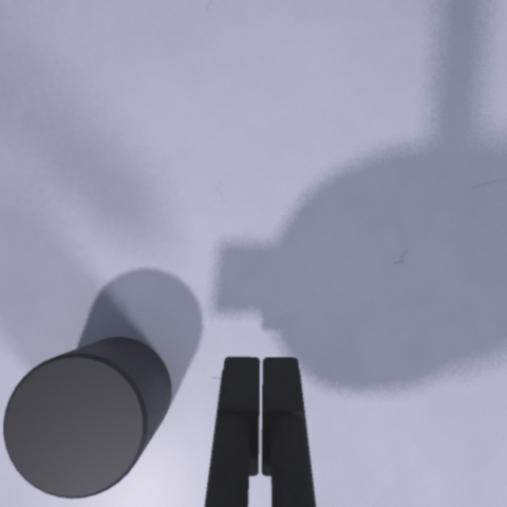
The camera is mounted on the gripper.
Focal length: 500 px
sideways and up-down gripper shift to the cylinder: Left: 5.2 cm / down: 0.6 cm
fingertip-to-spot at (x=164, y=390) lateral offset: Left: 3.6 cm
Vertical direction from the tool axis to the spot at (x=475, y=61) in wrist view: Up
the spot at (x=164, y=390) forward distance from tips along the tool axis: 2.5 cm
